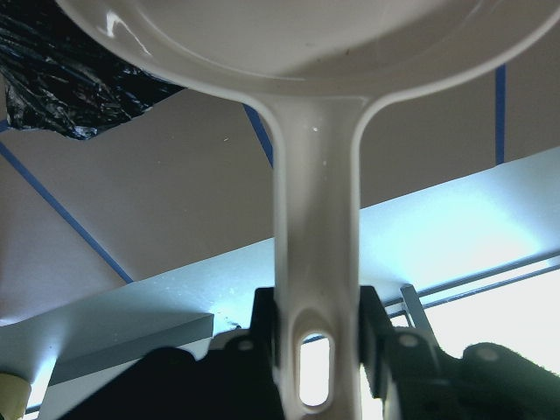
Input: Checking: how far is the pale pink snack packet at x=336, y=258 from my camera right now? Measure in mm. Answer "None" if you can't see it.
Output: None
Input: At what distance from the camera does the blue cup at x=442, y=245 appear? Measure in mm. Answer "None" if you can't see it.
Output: None
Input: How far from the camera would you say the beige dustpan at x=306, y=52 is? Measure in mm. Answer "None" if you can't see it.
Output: Roughly 198 millimeters from the viewpoint.
